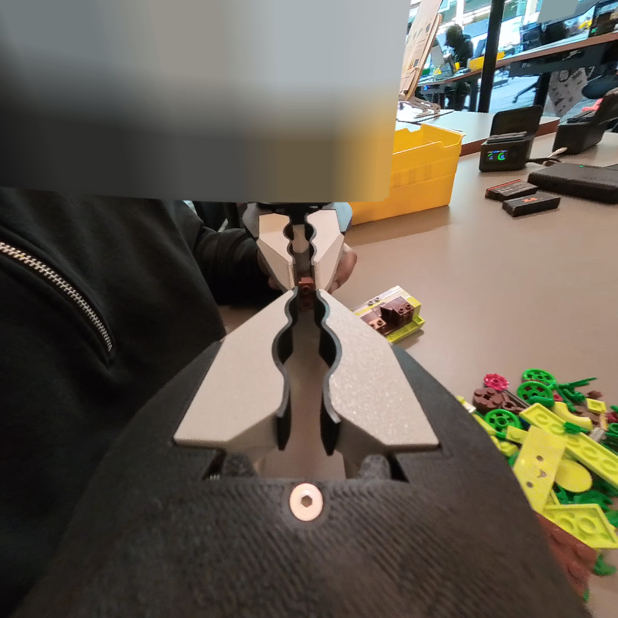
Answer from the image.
Q: Not the pixel distance, the real one: how far is pixel [608, 193] from pixel [439, 314]?
A: 29.9 cm
Q: the depth at pixel [608, 193]?
A: 34.8 cm
Q: Could you check which is nearer to the camera, pixel [439, 314] or pixel [293, 436]?
A: pixel [293, 436]
Q: Who is nearer to the camera, pixel [613, 136] or pixel [437, 60]?
A: pixel [613, 136]
Q: Looking at this photo, what's the depth of pixel [600, 357]?
A: 19.9 cm
